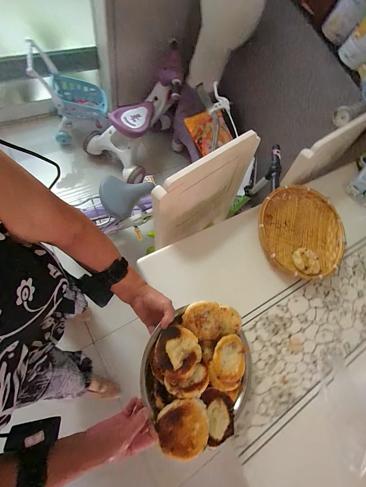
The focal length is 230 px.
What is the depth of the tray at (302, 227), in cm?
71.4
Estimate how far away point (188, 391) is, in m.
0.47
